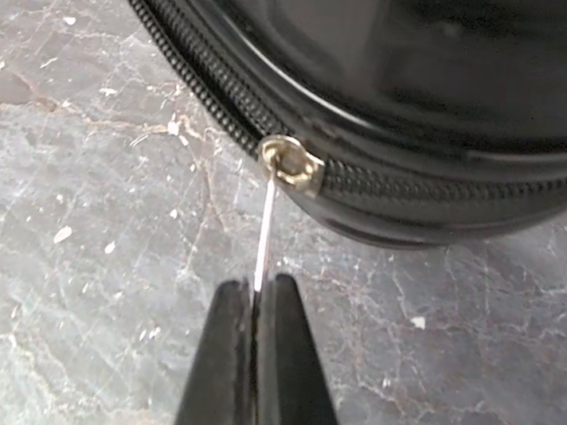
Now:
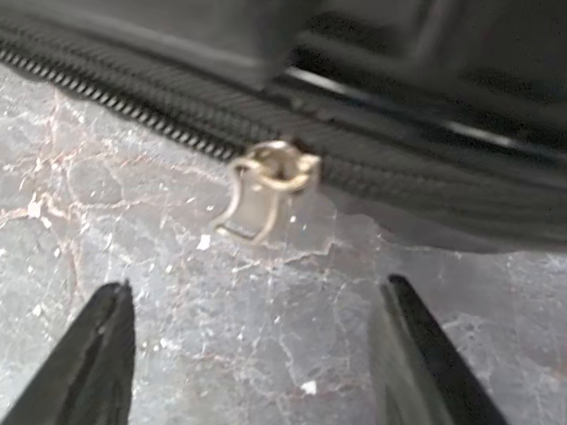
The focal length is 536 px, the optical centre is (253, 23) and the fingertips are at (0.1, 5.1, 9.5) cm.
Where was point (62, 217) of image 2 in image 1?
[198, 138]
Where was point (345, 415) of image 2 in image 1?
[451, 351]
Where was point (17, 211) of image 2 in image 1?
[158, 127]
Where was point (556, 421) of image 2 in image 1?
out of view
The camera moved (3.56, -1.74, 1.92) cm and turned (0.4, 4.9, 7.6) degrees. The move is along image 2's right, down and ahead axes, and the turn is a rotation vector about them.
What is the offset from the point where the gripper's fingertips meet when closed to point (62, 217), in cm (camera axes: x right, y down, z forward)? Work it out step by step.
Same point in image 1: (198, 138)
Lens distortion: small
Corrected for the turn = (198, 138) rotated by (-0.4, -4.9, -7.6) degrees = (167, 153)
Disparity in x = 167 − 62 = 105 px
Pixels from centre = 167 − 253 = -86 px
Depth = (focal length × move right − pixels from centre × move ahead) / disparity = (536 × 3.56 − (-86) × 1.92) / 105 = (1908.16 − (-165.12)) / 105 = 2073.28 / 105 = 19.7 cm
Right of the camera ≈ -7.0 cm
Down from the camera ≈ 6.7 cm
Offset = (right, down, depth) − fingertips = (-7.0, 6.7, 19.7) − (0.1, 5.1, 9.5) = (-7.1, 1.6, 10.2) cm
Between the fingers? no
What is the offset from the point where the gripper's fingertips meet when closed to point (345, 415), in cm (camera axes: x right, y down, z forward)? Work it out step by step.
Same point in image 1: (451, 351)
Lens distortion: small
Corrected for the turn = (451, 351) rotated by (-0.4, -4.9, -7.6) degrees = (441, 321)
Disparity in x = 441 − 345 = 96 px
Pixels from centre = 441 − 253 = 188 px
Depth = (focal length × move right − pixels from centre × move ahead) / disparity = (536 × 3.56 − 188 × 1.92) / 96 = (1908.16 − 360.96) / 96 = 1547.2 / 96 = 16.1 cm
Right of the camera ≈ 2.8 cm
Down from the camera ≈ 11.0 cm
Offset = (right, down, depth) − fingertips = (2.8, 11.0, 16.1) − (0.1, 5.1, 9.5) = (2.7, 5.9, 6.6) cm
Between the fingers? no
